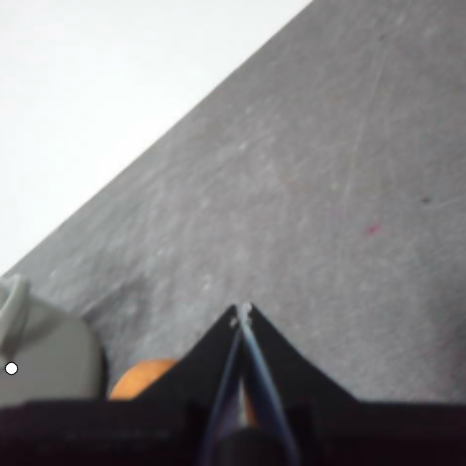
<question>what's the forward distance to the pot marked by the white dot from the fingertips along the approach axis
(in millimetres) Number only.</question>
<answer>140</answer>
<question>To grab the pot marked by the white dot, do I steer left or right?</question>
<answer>left</answer>
